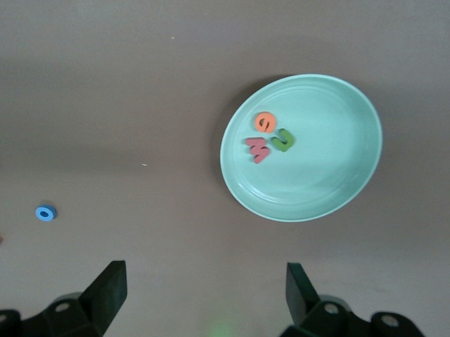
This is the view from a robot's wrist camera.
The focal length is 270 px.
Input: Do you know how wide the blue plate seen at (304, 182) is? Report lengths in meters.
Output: 0.197 meters
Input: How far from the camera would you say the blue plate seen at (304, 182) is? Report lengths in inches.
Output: 14.9 inches
